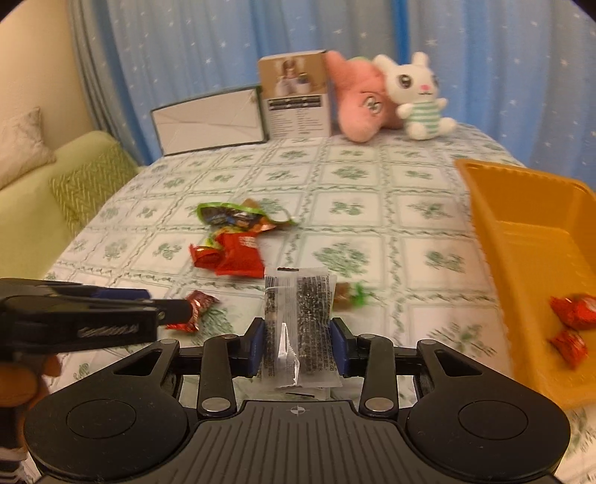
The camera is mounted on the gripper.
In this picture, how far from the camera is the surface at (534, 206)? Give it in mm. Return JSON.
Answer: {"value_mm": 242}
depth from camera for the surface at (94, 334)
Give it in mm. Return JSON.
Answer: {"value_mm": 99}
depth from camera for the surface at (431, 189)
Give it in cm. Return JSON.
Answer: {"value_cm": 33.1}
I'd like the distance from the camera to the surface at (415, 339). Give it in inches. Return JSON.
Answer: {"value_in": 7.3}
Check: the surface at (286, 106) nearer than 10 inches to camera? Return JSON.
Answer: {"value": false}
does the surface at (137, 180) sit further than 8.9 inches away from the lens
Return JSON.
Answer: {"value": true}
